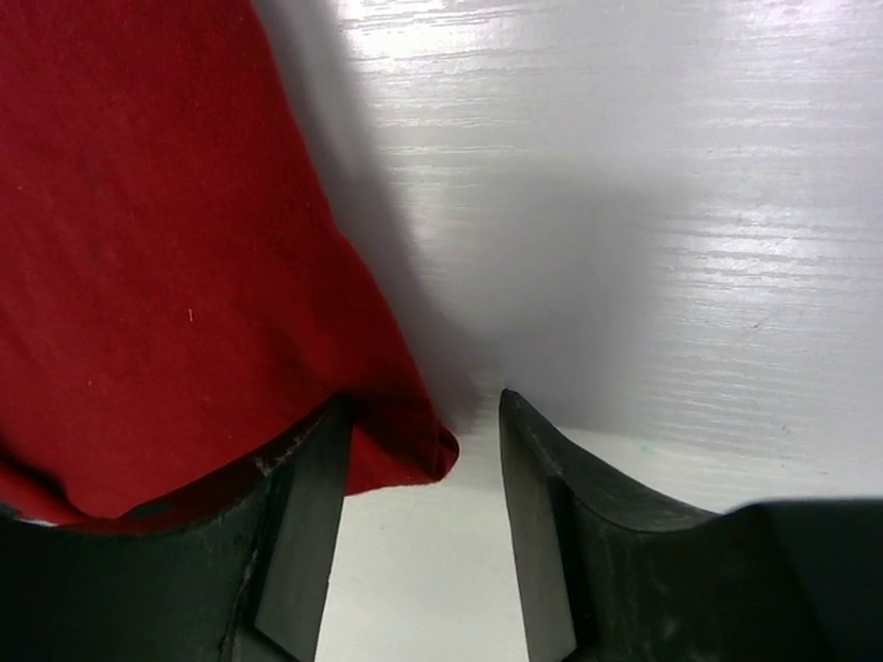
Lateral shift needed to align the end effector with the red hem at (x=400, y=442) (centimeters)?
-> Left by 0.7 centimetres.
